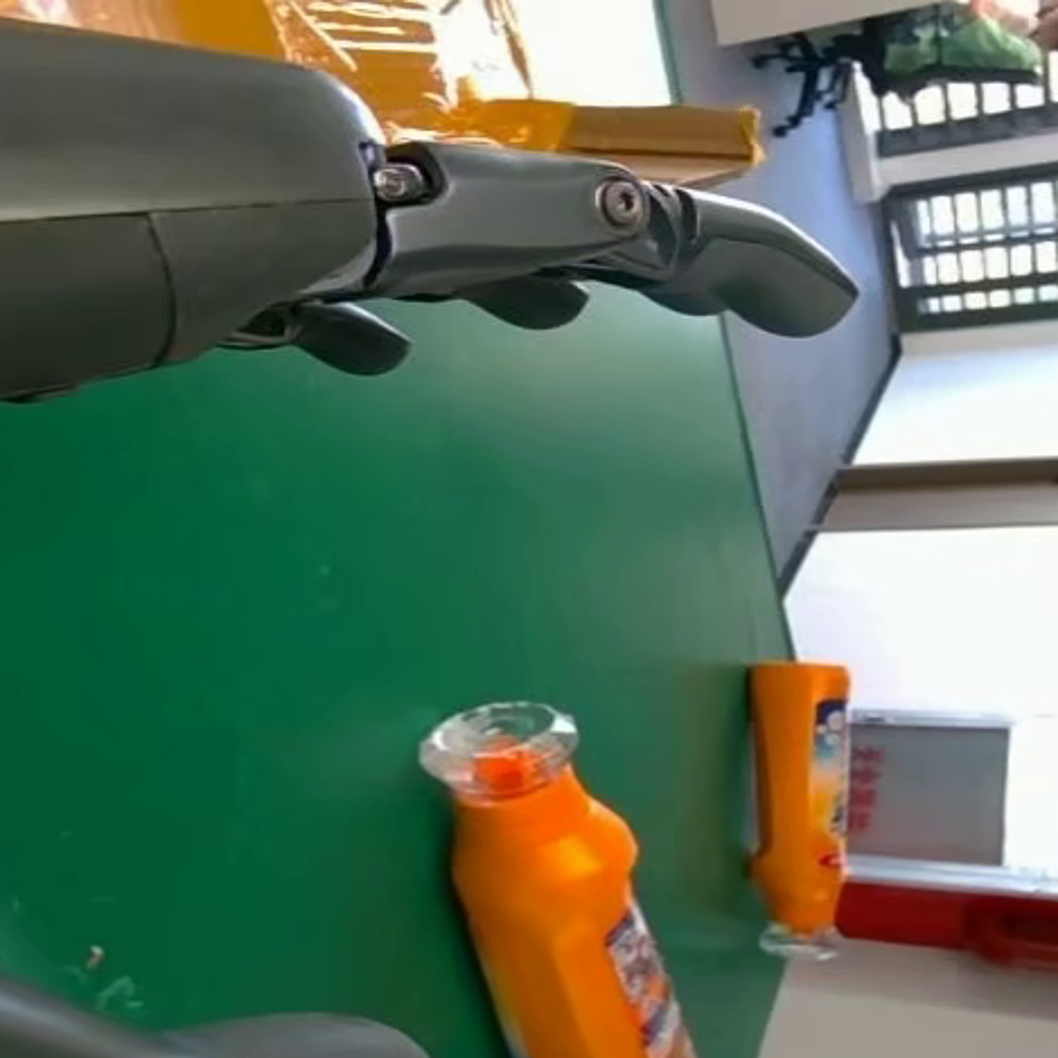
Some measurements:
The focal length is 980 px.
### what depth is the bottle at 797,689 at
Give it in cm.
~66.6 cm

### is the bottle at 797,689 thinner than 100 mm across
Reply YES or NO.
YES

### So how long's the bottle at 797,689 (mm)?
~204 mm

